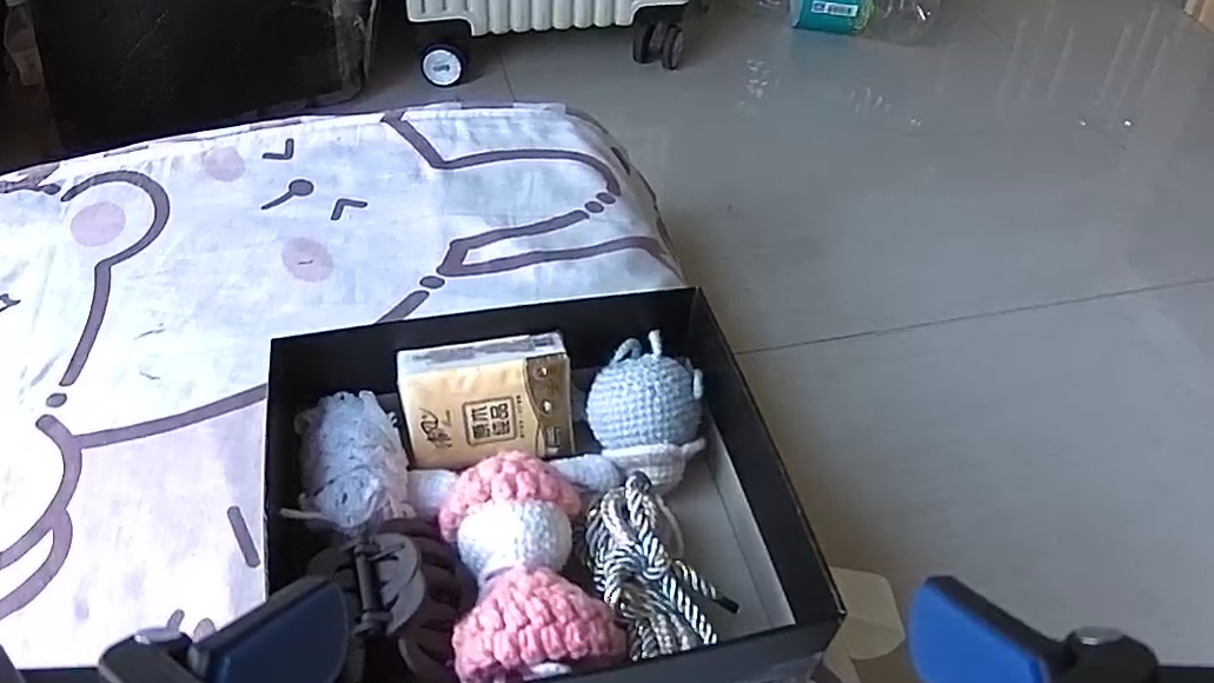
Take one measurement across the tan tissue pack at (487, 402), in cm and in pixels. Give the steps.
Actual size ≈ 7.4 cm
Opposite edges: (403, 413), (570, 392)
Size in the image = √((570 - 403)² + (413 - 392)²) = 168 px
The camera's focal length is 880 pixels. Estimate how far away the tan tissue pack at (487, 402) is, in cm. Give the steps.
Distance from the camera = focal length × actual size / size in the image = 880 × 7.4 / 168 = 38.8 cm
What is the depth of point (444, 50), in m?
0.971
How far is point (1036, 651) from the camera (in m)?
0.088
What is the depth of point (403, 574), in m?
0.309
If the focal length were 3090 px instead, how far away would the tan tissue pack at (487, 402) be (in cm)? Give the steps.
Distance from the camera = focal length × actual size / size in the image = 3090 × 7.4 / 168 = 136.1 cm
